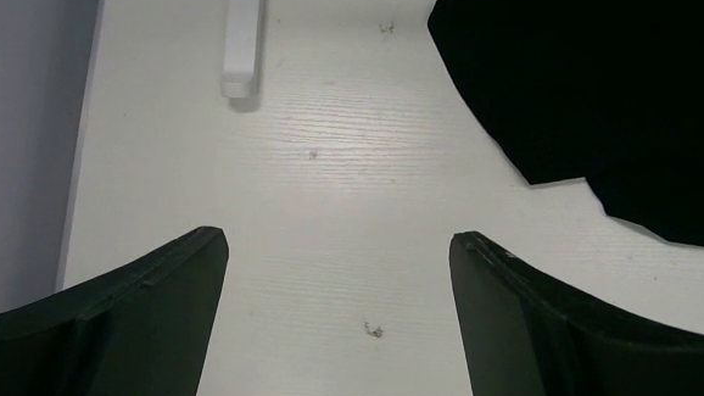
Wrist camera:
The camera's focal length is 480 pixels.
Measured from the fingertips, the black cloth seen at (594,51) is 352mm away.
